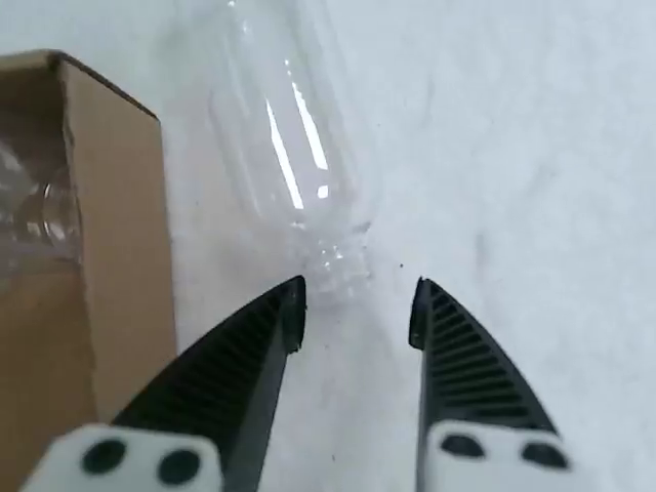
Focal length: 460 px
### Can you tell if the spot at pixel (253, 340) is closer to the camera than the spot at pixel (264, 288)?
yes

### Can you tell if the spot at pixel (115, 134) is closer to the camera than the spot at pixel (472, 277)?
yes

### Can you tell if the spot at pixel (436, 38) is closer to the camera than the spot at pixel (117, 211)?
no

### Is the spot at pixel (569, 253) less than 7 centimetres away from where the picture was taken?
no

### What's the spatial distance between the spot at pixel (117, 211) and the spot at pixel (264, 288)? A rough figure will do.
The distance separating the spot at pixel (117, 211) and the spot at pixel (264, 288) is roughly 6 centimetres.

